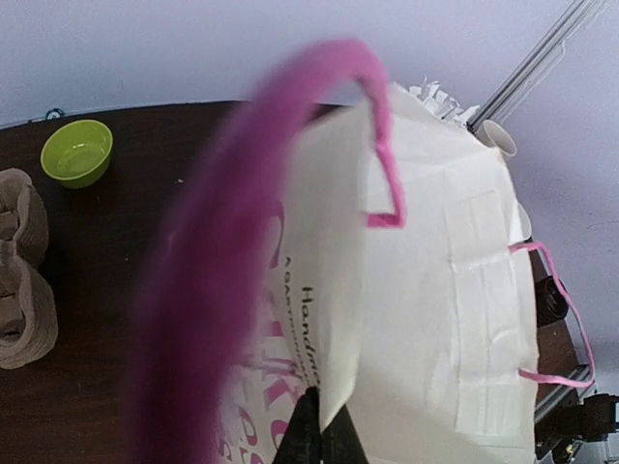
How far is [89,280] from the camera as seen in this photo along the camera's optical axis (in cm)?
34.3

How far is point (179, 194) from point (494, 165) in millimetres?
407

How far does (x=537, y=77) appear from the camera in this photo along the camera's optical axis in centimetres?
63.3

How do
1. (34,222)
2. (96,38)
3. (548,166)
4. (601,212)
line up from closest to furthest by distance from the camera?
(34,222), (96,38), (601,212), (548,166)

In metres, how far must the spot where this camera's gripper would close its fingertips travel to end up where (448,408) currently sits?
0.123

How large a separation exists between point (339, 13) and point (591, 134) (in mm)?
611

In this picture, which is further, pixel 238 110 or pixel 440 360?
pixel 238 110

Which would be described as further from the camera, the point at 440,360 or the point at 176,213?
the point at 176,213

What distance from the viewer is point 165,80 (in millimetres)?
476

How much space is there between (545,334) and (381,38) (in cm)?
68.8

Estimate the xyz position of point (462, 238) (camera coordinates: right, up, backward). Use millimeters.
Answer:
(88, 2, -186)

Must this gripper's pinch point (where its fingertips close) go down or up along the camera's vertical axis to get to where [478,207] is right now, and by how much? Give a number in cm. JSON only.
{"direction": "up", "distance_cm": 7.3}

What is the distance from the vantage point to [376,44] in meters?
0.533

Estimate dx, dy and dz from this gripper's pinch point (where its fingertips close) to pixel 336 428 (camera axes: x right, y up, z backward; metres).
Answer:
(0.003, 0.007, 0.023)

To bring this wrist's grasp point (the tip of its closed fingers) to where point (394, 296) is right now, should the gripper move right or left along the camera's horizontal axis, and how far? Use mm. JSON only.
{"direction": "right", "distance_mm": 46}

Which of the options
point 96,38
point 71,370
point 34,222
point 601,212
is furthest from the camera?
point 601,212

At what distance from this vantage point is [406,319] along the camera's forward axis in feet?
0.640

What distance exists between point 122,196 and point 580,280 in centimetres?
94.3

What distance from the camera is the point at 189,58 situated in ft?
1.491

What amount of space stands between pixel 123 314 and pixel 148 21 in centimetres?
42.1

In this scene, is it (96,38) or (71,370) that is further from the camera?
(96,38)

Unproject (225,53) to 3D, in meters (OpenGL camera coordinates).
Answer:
(-0.157, 0.317, -0.471)

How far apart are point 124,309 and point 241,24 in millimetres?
453

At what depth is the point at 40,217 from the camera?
285 millimetres

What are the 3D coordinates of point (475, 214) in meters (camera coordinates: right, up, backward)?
(0.095, 0.017, -0.181)

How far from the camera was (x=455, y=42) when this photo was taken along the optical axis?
555 mm

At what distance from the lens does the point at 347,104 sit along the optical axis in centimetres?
65.6
